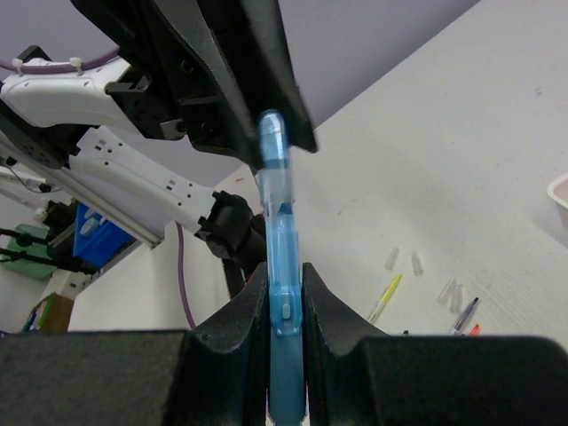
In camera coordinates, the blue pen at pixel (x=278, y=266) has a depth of 12.3 centimeters.
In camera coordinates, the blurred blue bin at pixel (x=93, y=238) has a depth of 103.6 centimeters.
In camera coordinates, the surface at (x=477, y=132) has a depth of 52.7 centimeters.
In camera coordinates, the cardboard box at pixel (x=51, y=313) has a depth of 216.6 centimeters.
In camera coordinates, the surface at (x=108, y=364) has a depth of 3.2 centimeters.
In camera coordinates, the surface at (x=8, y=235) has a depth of 177.2 centimeters.
